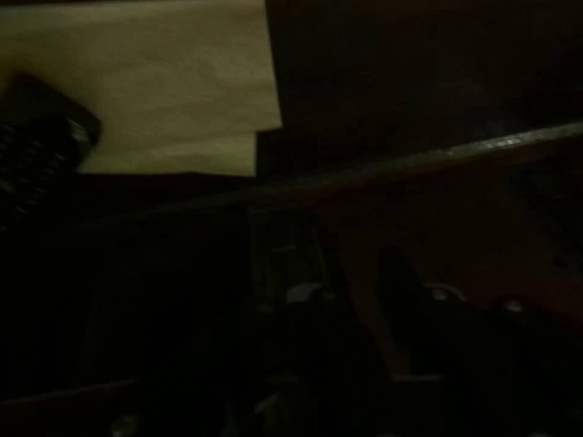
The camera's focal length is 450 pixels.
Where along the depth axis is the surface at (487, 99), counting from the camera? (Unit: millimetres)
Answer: Depth: 308 millimetres.
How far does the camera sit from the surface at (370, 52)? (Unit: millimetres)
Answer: About 272 millimetres.
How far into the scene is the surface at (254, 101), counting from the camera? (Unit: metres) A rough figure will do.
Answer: About 0.28 metres.
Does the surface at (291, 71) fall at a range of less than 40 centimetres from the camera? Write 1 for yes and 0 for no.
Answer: 1
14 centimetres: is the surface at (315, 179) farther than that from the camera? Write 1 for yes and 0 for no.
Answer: 1
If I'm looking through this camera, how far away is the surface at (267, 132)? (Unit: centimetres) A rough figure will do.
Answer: Looks like 30 centimetres.
